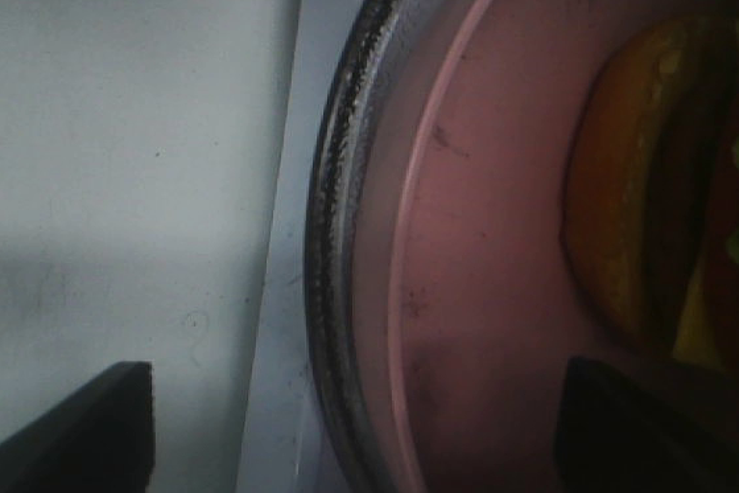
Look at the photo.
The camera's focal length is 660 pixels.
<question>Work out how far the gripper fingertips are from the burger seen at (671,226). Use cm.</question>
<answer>11.2</answer>
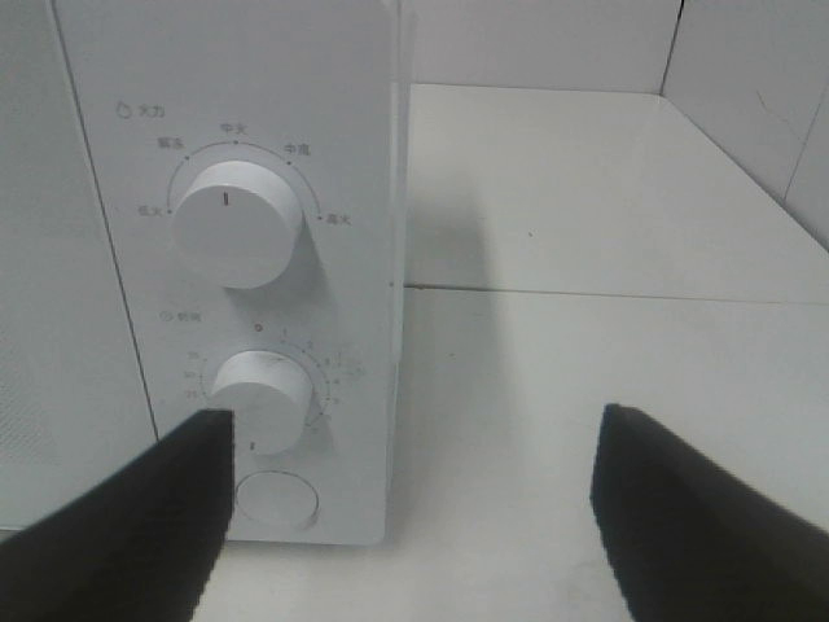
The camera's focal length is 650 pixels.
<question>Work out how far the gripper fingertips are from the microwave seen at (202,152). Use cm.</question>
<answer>12.7</answer>
